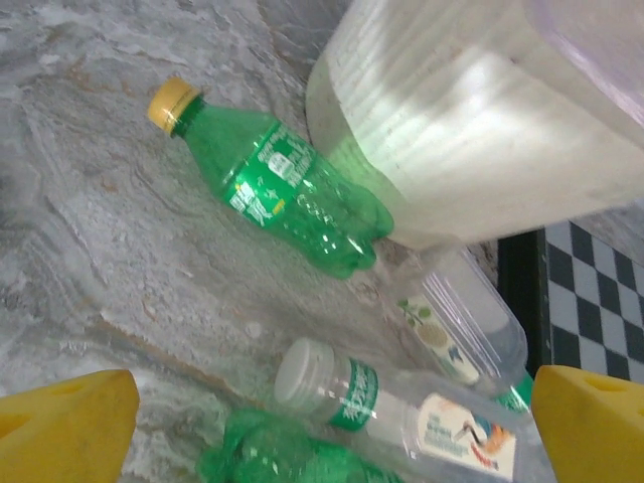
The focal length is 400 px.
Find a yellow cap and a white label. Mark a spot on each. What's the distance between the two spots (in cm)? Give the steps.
Yellow cap: at (175, 95), depth ~ 21.8 cm
White label: at (453, 435), depth ~ 22.6 cm
Offset across the image ~ 24.8 cm
Depth offset = 22.6 - 21.8 = 0.8 cm
Distance = sqrt(offset across the image**2 + depth offset**2) = sqrt(24.8**2 + 0.8**2) = 24.8 cm
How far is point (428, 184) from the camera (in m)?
0.237
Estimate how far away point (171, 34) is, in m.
0.279
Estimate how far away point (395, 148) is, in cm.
23.3
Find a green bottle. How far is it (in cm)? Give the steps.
Location: (258, 166)
Edges: (156, 93), (371, 245)
Apparent span = sqrt((371 - 156)**2 + (245 - 93)**2) = 263 px
True span ~ 15.2 cm
Distance from the camera = focal length * true span / apparent span = 400 * 15.2 / 263 = 23.1 cm
